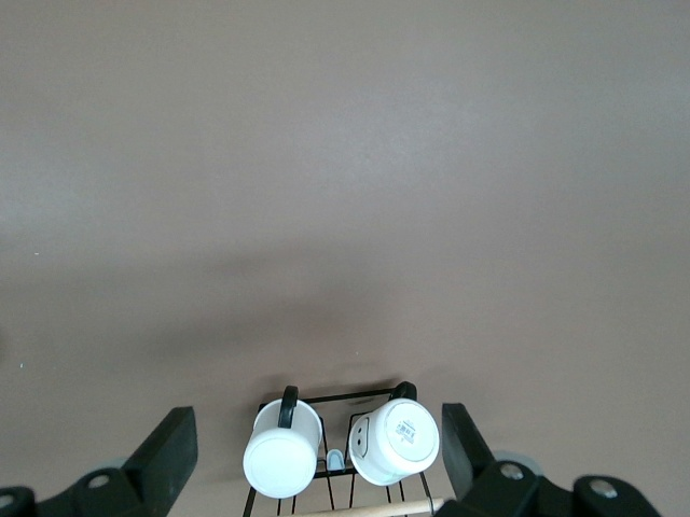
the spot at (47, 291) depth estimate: 23.4 inches
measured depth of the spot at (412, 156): 22.9 inches
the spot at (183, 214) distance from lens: 23.0 inches
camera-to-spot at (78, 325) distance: 23.8 inches
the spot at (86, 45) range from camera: 21.3 inches
